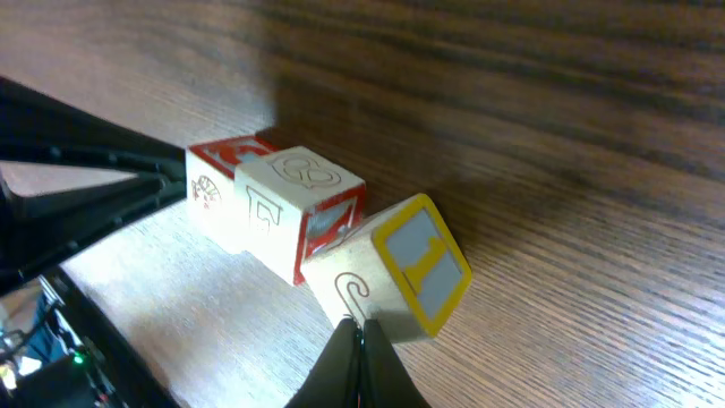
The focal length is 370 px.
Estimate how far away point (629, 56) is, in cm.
7.2
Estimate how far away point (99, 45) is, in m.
0.220
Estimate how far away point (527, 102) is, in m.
0.085
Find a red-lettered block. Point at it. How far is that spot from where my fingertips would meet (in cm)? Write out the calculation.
Where the fingertips would meet: pixel (358, 337), depth ≈ 9.5 cm
Red-lettered block: pixel (215, 158), depth ≈ 12.9 cm
Ahead = object depth − fingertip depth = 12.9 − 9.5 = 3.4 cm
Right of the fingertips ≈ -5.0 cm
Down from the fingertips ≈ -5.0 cm
Straight-line distance = √(ahead² + right² + down²) = √(3.4² + (-5.0)² + (-5.0)²) = 7.8 cm
